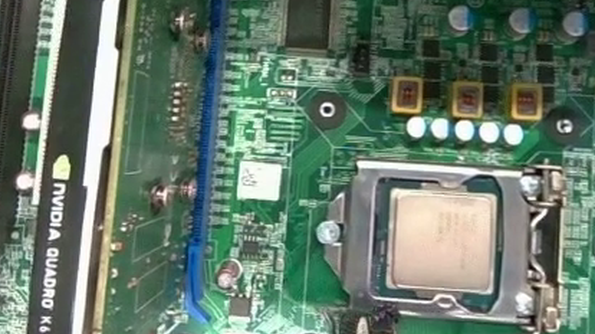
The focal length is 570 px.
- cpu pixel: <443, 239>
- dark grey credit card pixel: no dark grey credit card in view
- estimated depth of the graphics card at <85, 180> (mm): 109
